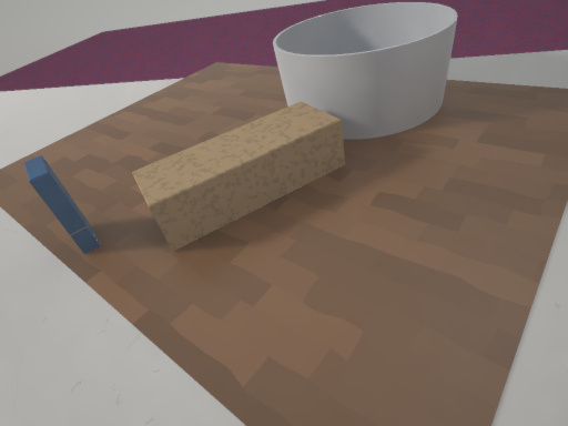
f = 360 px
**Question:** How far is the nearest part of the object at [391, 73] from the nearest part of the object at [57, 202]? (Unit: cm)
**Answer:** 18.9

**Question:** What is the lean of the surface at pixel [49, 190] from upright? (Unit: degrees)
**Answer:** 0

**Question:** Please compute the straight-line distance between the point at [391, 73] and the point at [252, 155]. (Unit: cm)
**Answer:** 12.2

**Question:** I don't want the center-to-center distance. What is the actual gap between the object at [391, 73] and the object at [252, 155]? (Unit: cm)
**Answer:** 1.1

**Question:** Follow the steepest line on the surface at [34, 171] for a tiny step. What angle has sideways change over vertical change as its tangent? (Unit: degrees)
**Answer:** 89

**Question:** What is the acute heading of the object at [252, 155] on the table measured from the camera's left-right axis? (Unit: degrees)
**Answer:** 31

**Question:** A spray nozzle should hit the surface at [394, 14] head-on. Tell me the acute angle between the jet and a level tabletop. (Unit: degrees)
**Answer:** 3

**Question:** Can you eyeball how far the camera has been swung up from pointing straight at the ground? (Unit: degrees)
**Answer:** 51

